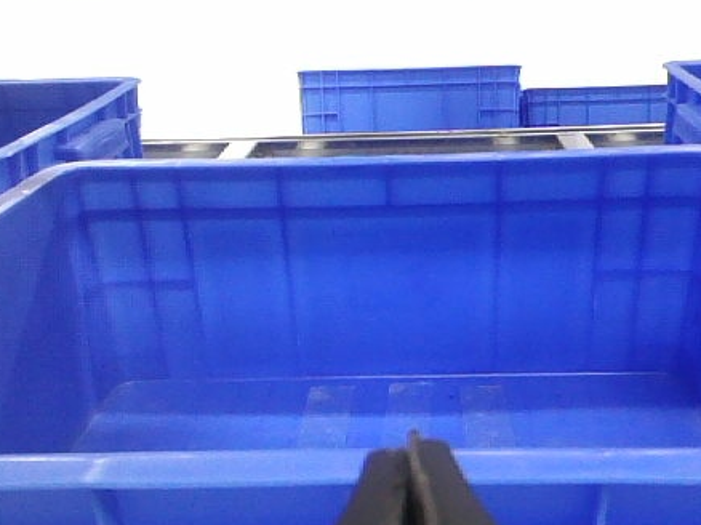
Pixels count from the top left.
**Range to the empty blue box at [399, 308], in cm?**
53.3

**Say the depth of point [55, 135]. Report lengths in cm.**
62.8

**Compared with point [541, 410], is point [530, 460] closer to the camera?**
Yes

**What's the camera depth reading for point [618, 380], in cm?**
53.5

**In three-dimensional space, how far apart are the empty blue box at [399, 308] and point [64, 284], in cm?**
21.4

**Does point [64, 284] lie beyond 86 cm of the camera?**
No

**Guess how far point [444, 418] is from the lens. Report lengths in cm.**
50.8

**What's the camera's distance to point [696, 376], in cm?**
50.6

